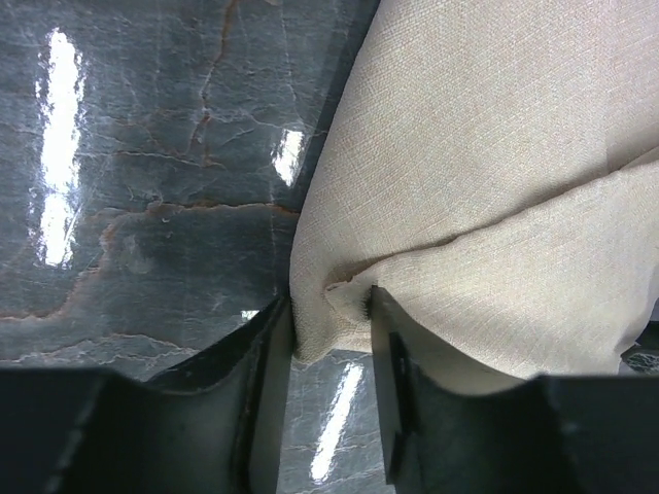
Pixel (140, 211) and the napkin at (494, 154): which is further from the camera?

the napkin at (494, 154)

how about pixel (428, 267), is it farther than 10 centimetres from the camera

yes

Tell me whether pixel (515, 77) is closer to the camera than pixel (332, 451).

yes

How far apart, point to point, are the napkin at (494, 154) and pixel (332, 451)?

15.7 centimetres

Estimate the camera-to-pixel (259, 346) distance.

9.3 centimetres

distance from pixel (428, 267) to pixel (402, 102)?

6.3 centimetres

